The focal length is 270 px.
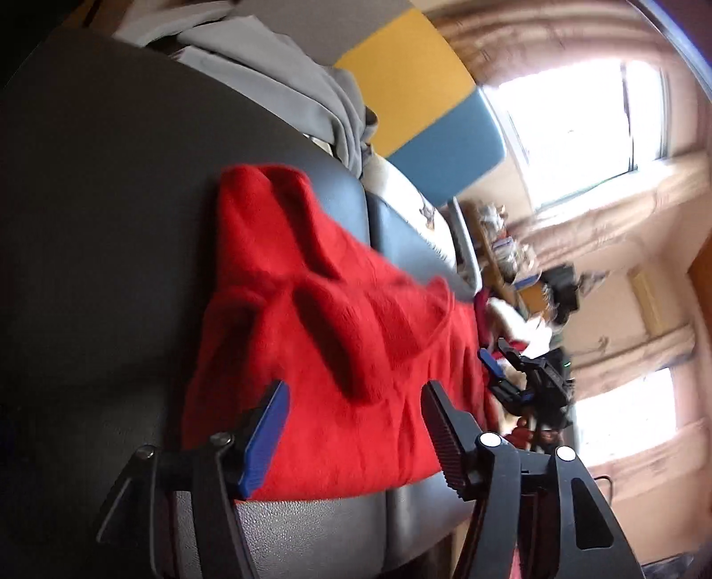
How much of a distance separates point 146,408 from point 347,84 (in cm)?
80.6

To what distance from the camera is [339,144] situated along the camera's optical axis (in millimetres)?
581

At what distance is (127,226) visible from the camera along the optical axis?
13.1cm

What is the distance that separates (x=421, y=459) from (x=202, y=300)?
243mm

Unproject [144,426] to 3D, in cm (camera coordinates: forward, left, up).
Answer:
(11.1, 11.7, -6.4)

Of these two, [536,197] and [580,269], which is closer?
[536,197]

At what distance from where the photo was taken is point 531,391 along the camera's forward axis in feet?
1.108

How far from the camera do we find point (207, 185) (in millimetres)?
191

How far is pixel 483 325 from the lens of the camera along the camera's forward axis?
0.675 metres

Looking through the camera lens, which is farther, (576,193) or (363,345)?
(576,193)

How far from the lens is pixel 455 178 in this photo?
97.8cm

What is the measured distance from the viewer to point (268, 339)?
0.486 feet

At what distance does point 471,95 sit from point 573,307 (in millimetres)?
2548

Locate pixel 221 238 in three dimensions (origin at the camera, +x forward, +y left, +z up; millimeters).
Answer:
(173, 93, 52)

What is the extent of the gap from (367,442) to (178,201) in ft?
0.776

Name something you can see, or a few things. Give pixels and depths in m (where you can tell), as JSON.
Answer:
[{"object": "red knitted sweater", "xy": [321, 321], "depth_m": 0.177}, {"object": "black leather seat", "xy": [98, 214]}, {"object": "grey garment", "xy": [276, 76]}]

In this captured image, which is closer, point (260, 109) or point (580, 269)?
point (260, 109)

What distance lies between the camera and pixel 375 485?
7.62 inches
